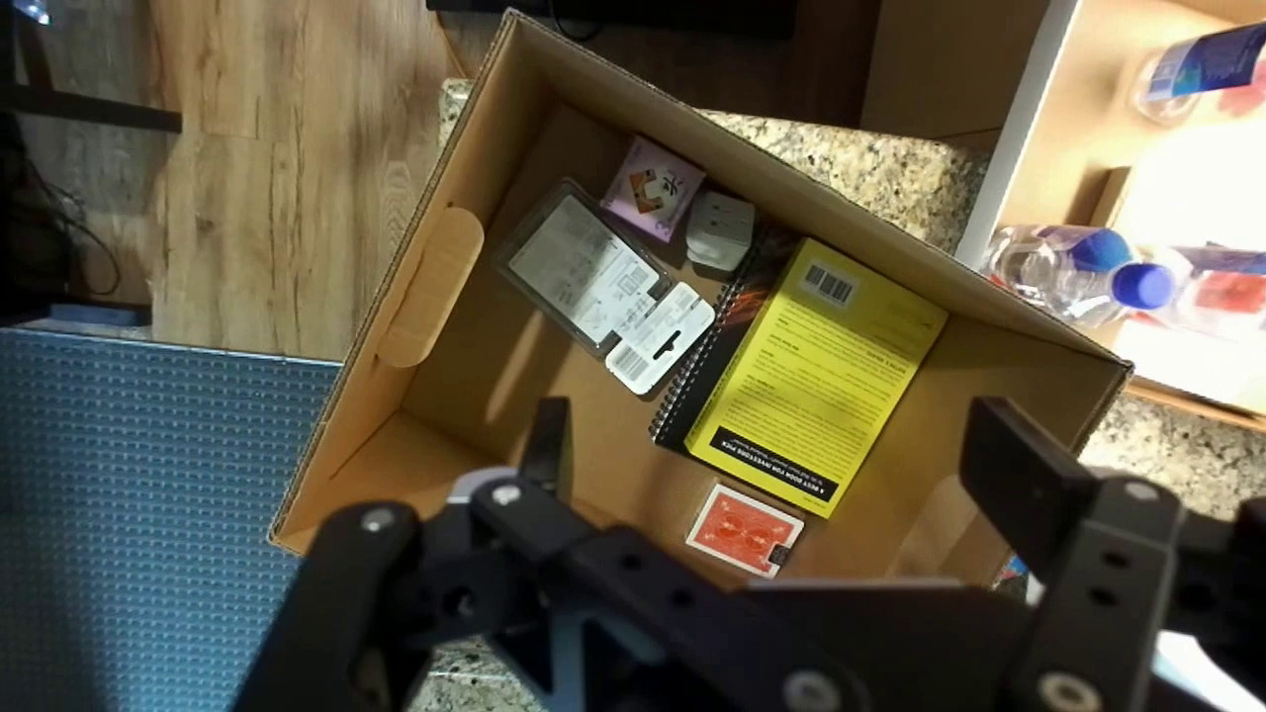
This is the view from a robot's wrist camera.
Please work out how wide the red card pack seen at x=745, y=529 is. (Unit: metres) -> Approx. 0.09 metres
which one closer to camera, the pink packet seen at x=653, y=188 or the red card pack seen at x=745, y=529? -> The pink packet
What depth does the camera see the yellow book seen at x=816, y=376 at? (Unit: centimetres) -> Approx. 62 centimetres
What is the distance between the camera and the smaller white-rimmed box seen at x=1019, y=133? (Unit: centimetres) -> Approx. 60 centimetres
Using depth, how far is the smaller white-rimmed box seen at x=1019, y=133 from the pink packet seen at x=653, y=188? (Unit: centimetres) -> Approx. 31 centimetres
